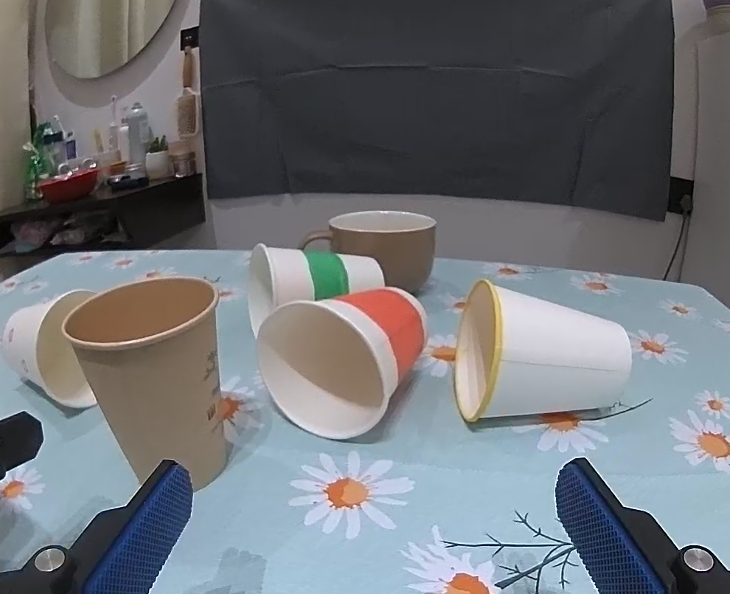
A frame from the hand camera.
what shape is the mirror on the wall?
rounded, partly cut off
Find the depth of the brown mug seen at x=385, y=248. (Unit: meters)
0.380
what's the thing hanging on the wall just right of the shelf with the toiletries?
It's a hairbrush with a wooden handle.
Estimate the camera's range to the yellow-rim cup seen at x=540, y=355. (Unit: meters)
0.212
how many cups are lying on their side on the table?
four
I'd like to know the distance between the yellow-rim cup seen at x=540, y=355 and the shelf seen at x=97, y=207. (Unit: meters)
1.002
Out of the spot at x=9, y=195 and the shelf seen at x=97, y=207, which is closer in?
shelf seen at x=97, y=207
